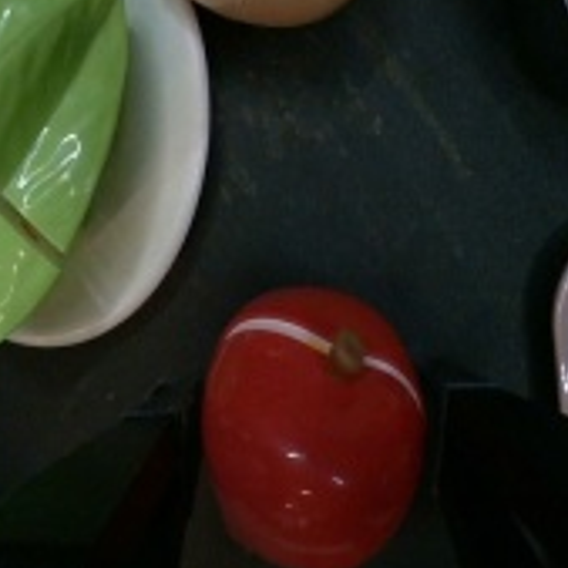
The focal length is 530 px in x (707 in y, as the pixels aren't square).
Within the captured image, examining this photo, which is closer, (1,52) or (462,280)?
(1,52)

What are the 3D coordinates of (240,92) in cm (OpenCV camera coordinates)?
(-1.3, -4.3, 15.9)

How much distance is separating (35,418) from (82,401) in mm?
17

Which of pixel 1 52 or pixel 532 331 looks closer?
pixel 1 52

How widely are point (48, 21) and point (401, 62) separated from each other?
9.5cm

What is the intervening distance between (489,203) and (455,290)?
0.071 feet

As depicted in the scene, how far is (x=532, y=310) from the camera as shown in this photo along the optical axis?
15.8 cm

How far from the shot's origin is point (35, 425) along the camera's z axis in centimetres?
16.8

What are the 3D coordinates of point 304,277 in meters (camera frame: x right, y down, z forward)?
(0.006, -0.001, 0.161)

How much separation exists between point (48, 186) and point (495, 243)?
12.4cm

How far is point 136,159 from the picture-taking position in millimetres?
152

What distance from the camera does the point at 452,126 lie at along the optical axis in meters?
0.156

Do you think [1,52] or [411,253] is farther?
[411,253]

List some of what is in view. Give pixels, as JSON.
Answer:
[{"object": "apple", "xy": [317, 435]}]

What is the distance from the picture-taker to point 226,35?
0.519 feet

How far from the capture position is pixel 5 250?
0.128 metres

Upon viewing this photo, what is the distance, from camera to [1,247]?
0.419ft

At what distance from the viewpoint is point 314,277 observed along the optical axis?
0.530 feet
